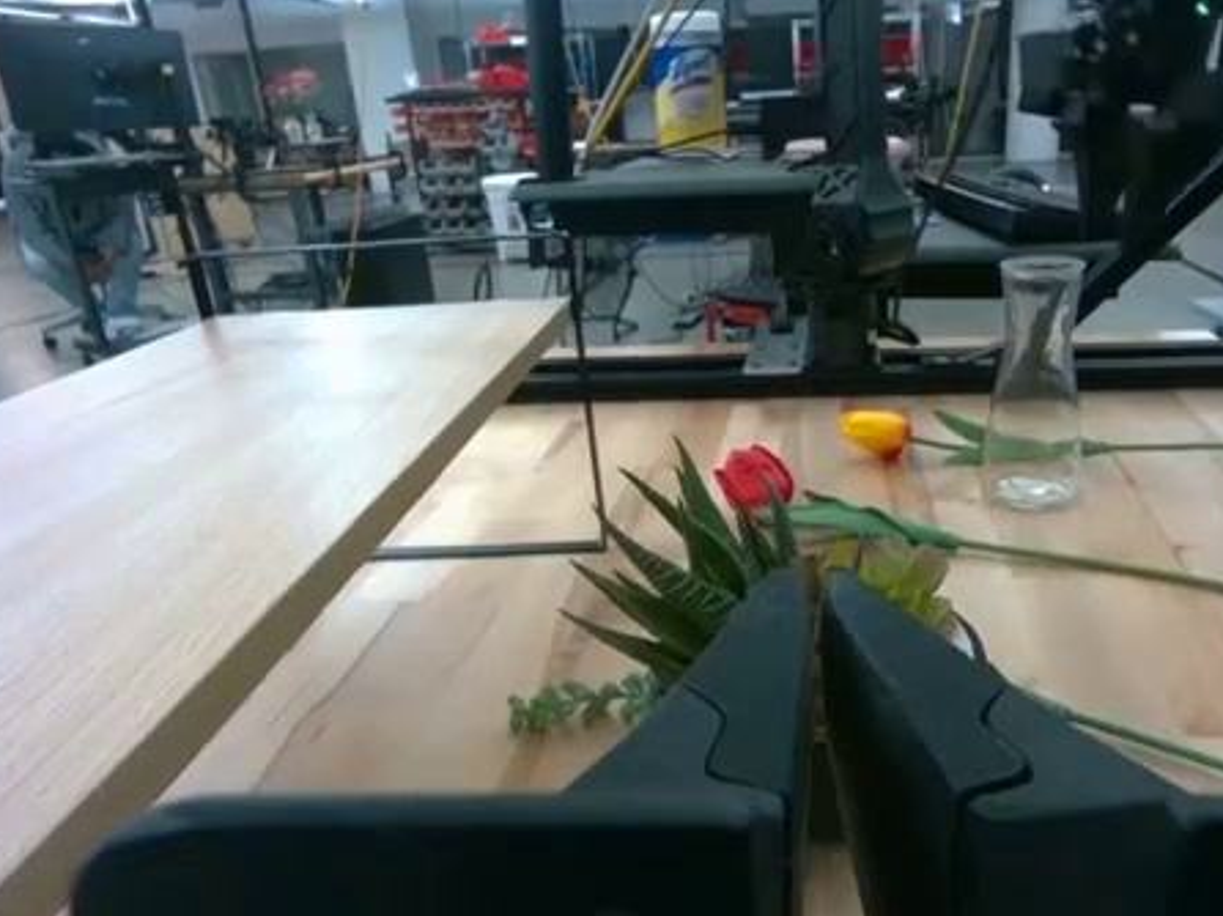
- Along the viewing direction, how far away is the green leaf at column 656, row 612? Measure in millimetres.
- Around 302 mm.
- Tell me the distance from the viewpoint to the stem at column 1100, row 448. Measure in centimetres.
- It's 63.7 cm away.
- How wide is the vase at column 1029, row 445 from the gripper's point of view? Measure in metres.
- My estimate is 0.046 m.
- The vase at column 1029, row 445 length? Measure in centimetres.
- Around 15.4 cm long.
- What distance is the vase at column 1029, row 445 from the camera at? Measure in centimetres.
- It's roughly 54.0 cm from the lens.
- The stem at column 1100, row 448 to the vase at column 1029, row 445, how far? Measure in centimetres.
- About 12.9 cm.
